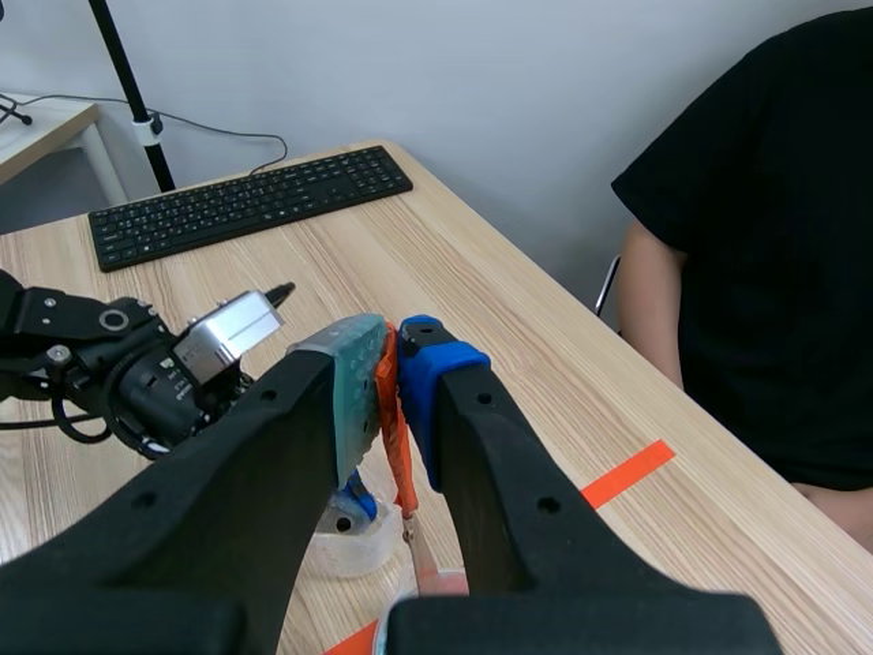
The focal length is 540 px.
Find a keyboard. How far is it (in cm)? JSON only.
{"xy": [247, 204], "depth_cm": 72.7}
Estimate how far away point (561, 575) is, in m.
0.06
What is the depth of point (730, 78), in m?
0.60
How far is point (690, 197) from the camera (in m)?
0.65
